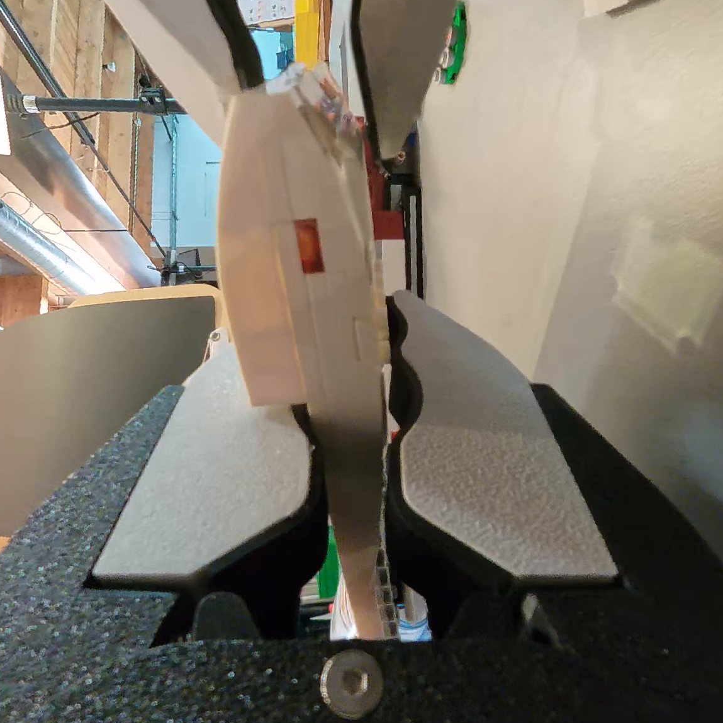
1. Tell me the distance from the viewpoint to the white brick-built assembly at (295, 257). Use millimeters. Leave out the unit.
71
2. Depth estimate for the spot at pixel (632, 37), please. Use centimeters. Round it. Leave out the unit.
11
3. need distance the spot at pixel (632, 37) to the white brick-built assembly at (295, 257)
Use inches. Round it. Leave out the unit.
4
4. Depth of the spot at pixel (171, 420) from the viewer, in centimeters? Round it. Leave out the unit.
9
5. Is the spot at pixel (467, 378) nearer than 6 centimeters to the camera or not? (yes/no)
no
